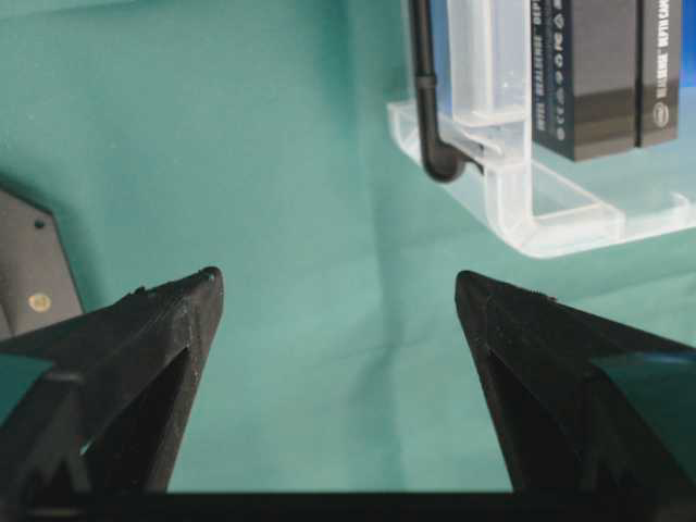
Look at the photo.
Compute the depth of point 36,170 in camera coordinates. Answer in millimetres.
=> approx. 365 millimetres
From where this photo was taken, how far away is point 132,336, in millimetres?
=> approx. 112 millimetres
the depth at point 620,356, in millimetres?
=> approx. 103 millimetres
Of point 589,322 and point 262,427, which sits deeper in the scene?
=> point 262,427
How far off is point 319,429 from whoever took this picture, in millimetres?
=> approx. 475 millimetres
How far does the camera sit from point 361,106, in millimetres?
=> approx. 391 millimetres
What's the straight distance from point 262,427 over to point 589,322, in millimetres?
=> approx. 371 millimetres
